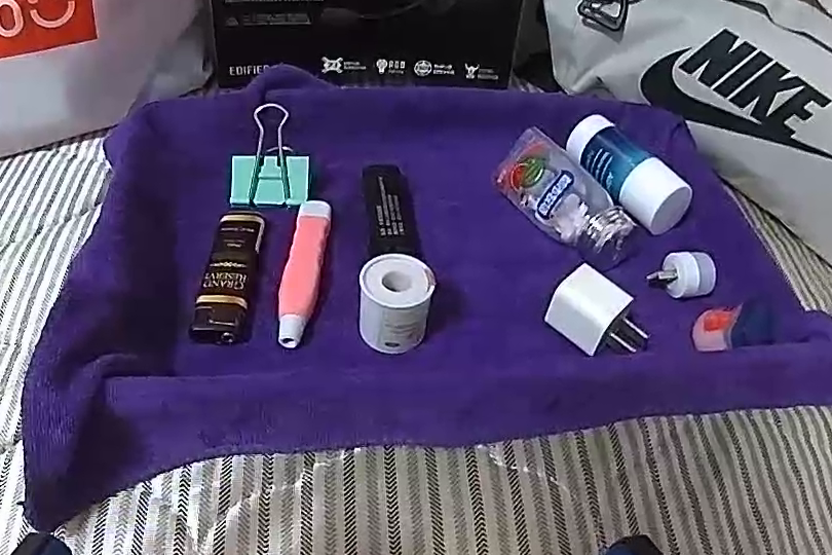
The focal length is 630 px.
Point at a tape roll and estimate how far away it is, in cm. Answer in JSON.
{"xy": [395, 284], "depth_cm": 25.9}
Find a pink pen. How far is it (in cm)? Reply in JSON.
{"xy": [298, 289], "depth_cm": 27.3}
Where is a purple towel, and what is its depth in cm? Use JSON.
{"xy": [121, 400], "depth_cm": 21.5}
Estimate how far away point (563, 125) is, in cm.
35.2
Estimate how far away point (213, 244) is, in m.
0.295
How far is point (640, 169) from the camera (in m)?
0.305
